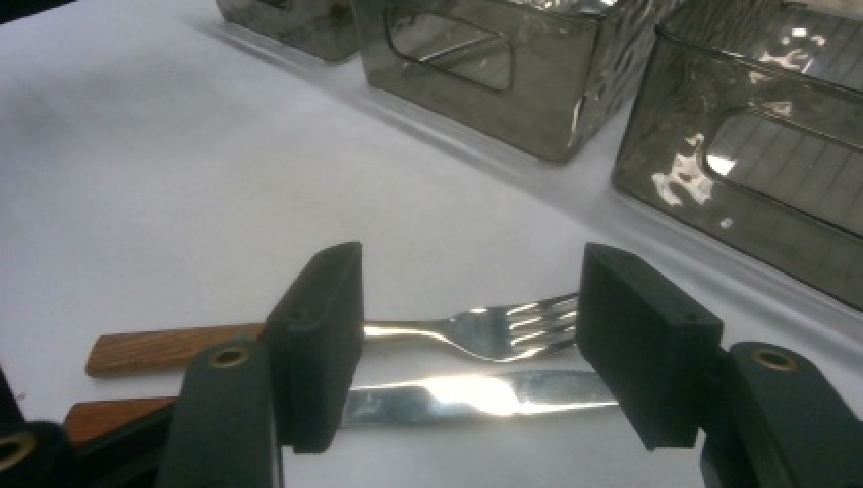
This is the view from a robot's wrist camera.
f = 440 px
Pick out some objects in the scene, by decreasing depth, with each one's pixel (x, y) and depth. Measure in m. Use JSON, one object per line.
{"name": "transparent gray plastic bin", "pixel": [745, 127], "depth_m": 0.232}
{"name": "transparent gray plastic bin", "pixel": [540, 78], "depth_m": 0.202}
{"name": "fork with wooden handle", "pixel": [546, 326], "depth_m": 0.173}
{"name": "knife with wooden handle", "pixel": [139, 352], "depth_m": 0.168}
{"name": "knife with wooden handle", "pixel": [538, 393], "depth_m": 0.158}

